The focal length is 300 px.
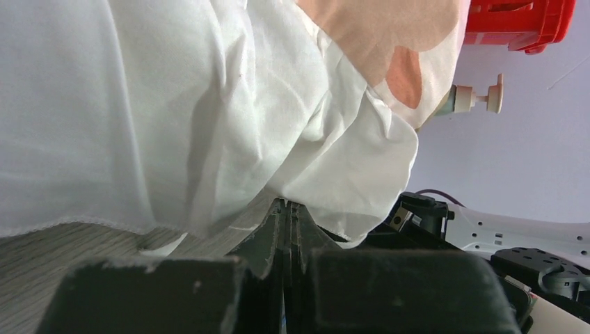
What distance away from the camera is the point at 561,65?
1.851 ft

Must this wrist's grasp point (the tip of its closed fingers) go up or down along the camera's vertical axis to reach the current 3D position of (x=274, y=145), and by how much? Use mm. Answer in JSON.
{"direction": "up", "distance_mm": 25}

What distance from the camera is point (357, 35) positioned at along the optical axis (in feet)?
0.370

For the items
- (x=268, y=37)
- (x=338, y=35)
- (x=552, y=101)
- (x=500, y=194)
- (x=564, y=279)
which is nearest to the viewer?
(x=268, y=37)

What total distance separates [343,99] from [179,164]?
0.247 ft

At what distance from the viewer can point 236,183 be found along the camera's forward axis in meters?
0.090

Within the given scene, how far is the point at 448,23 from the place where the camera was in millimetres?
113

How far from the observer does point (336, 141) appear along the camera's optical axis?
13.6cm

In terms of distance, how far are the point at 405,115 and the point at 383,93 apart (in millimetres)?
18

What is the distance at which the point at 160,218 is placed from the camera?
3.62 inches

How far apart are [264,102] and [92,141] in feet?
0.142

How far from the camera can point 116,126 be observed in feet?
0.220

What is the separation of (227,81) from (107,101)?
0.027m

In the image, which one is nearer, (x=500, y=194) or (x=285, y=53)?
(x=285, y=53)

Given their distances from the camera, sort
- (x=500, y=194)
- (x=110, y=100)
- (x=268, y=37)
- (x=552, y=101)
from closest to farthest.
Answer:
(x=110, y=100), (x=268, y=37), (x=552, y=101), (x=500, y=194)

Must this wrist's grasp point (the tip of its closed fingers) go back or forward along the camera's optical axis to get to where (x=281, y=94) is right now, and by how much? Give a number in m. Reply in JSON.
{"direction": "back", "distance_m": 0.061}

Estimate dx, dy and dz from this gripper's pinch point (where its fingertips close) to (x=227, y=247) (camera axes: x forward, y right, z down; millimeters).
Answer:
(93, -51, 46)

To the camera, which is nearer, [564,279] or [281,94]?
[281,94]

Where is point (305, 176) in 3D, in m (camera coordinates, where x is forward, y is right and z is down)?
(0.136, 0.005, 0.004)

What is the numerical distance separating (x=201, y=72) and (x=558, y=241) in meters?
0.490

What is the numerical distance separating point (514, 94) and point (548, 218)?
28.3 cm

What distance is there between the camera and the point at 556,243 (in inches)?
14.98

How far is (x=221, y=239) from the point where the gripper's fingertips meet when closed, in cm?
10.7

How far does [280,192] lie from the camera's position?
13.7cm

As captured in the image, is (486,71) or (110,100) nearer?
(110,100)

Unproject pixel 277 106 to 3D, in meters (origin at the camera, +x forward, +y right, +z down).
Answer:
(0.089, -0.005, -0.018)

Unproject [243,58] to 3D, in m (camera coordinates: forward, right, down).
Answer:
(0.075, -0.013, -0.027)
